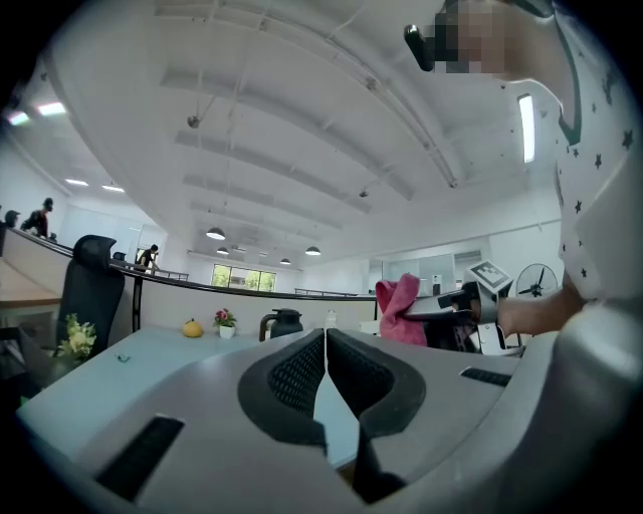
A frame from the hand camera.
Guess how far point column 216, row 342 is from the lens.
[a] 1.9 feet
[b] 0.9 feet
Answer:
a
Estimate how far from the lens point column 343, row 147 is.
[a] 4.6 feet
[b] 13.7 feet
[c] 8.0 feet
Answer:
c
What is the Euclidean distance between point column 268, row 280 and point column 387, row 140?
[a] 61.0 feet
[b] 110.3 feet
[c] 18.6 feet
[d] 33.7 feet
Answer:
c
i need the depth for point column 387, row 140
[a] 3.9 feet
[b] 7.3 feet
Answer:
b
I want to know how far point column 268, row 280 is from the camera.
[a] 18.8 feet
[b] 86.0 feet
[c] 40.1 feet
[d] 184.0 feet
Answer:
a
the depth at point column 319, row 322?
[a] 3.5 feet
[b] 1.5 feet
[c] 5.3 feet
[d] 2.3 feet
Answer:
a
what is distance of point column 191, row 306 to the camera
[a] 2.1 feet
[b] 0.6 feet
[c] 1.1 feet
Answer:
a
Estimate how far from the lens point column 280, row 163 is.
[a] 6.5 feet
[b] 10.4 feet
Answer:
b
